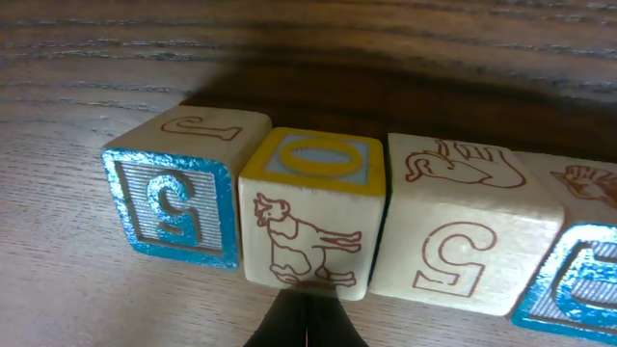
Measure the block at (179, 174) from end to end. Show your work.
Physical size ≈ 4.0 cm
Endpoints: (164, 256), (192, 107)
Size in the image = √((192 − 164)² + (256 − 107)²) = 152 px
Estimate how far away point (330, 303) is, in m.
0.071
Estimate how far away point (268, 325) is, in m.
0.062
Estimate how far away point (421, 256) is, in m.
0.062
